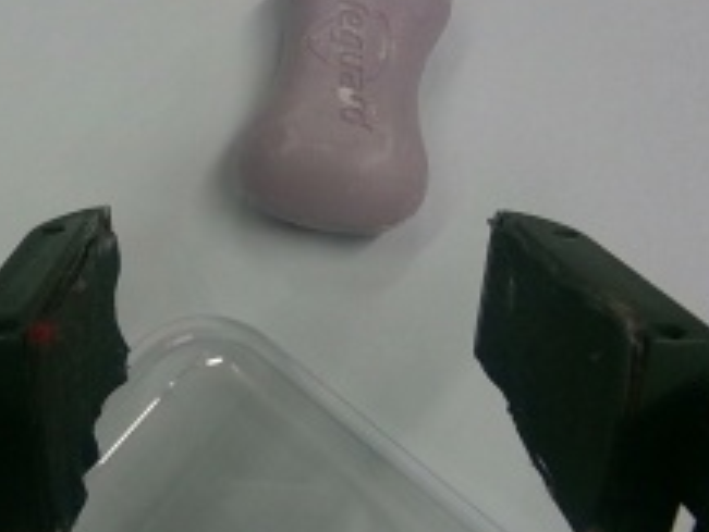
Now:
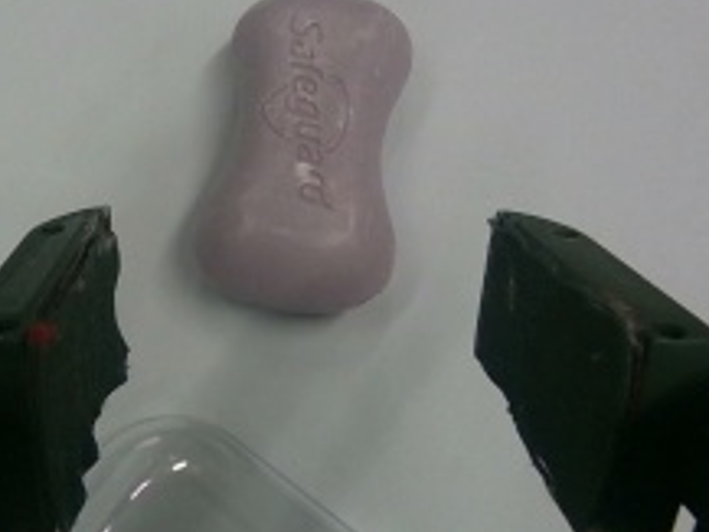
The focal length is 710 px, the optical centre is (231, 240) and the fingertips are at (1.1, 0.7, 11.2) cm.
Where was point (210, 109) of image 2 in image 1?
[257, 44]
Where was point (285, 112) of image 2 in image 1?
[330, 42]
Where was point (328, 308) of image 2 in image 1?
[364, 224]
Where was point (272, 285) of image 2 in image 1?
[311, 198]
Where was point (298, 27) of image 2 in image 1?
out of view
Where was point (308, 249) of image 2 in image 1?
[348, 166]
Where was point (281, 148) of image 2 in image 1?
[325, 73]
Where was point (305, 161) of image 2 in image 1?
[347, 87]
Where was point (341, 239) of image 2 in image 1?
[379, 159]
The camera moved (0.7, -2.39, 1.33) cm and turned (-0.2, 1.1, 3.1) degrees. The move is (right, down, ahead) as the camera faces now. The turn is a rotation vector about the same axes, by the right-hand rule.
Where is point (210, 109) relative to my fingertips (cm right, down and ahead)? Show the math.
In image 1: (257, 44)
Lens distortion: small
With the camera's turn undone = (257, 44) rotated by (0.2, -1.1, -3.1) degrees = (233, 41)
Shift in y = 41 − 109 = -68 px
Pixels from centre = 41 − 240 = -199 px
Depth = (focal length × move down − pixels from centre × move ahead) / shift = (710 × (-2.39) − (-199) × 1.33) / (-68) = (-1696.9 − (-264.67)) / (-68) = -1432.23 / (-68) = 21.1 cm
Right of the camera = (x − centre x) × depth / focal length = (210 − 231) × 21.1 / 710 = -0.6 cm
Down from the camera = (y − centre y) × depth / focal length = (109 − 240) × 21.1 / 710 = -3.9 cm
From the fingertips = (right, down, depth) − fingertips = (-0.6, -3.9, 21.1) − (1.1, 0.7, 11.2) = (-1.7, -4.6, 9.9) cm
Would the fingertips close on that exact spot? no
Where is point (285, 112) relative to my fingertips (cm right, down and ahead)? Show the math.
In image 1: (330, 42)
Lens distortion: small
With the camera's turn undone = (330, 42) rotated by (0.2, -1.1, -3.1) degrees = (305, 35)
Shift in y = 35 − 112 = -77 px
Pixels from centre = 35 − 240 = -205 px
Depth = (focal length × move down − pixels from centre × move ahead) / shift = (710 × (-2.39) − (-205) × 1.33) / (-77) = (-1696.9 − (-272.65)) / (-77) = -1424.25 / (-77) = 18.5 cm
Right of the camera = (x − centre x) × depth / focal length = (285 − 231) × 18.5 / 710 = 1.4 cm
Down from the camera = (y − centre y) × depth / focal length = (112 − 240) × 18.5 / 710 = -3.3 cm
From the fingertips = (right, down, depth) − fingertips = (1.4, -3.3, 18.5) − (1.1, 0.7, 11.2) = (0.3, -4.0, 7.3) cm
Would the fingertips close on that exact spot? no
